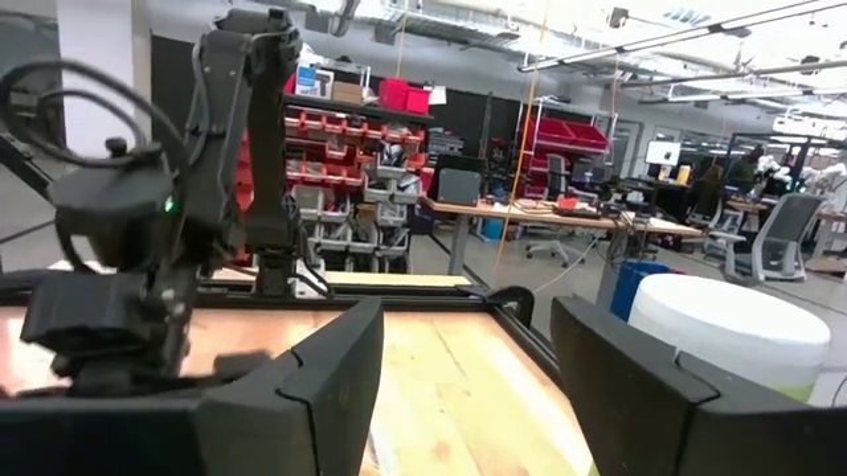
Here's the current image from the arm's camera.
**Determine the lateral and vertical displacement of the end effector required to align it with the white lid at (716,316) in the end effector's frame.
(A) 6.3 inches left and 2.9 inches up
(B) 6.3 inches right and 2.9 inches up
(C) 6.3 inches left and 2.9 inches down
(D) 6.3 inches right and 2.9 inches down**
(D) 6.3 inches right and 2.9 inches down

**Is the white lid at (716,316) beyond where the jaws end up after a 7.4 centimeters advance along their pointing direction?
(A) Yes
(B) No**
(A) Yes

